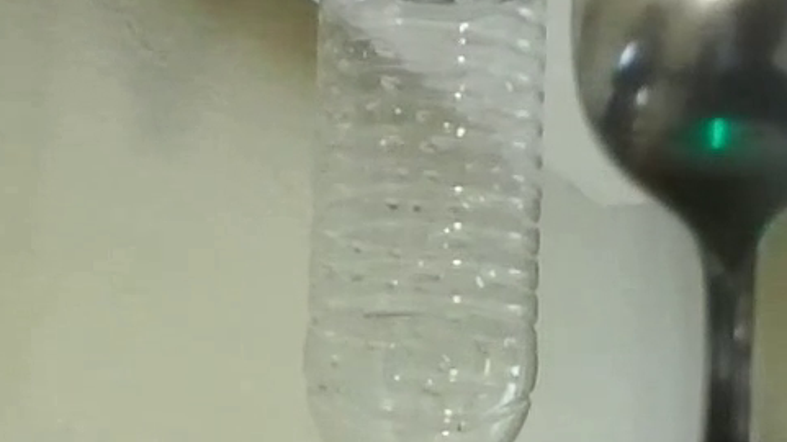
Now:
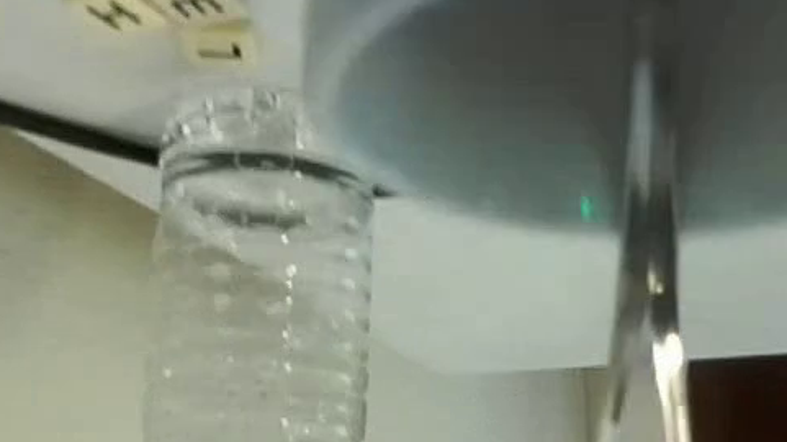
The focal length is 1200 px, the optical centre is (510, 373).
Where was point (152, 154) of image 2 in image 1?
out of view
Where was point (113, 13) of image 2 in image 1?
out of view
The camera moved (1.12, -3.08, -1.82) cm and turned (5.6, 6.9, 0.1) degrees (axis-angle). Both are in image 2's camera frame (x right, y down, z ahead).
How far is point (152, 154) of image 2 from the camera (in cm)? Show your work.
Match in image 1: out of view, so can't triangulate
Depth by eye ≈ 39.2 cm
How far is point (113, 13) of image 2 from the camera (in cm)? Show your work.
Match in image 1: out of view, so can't triangulate
Depth by eye ≈ 30.7 cm
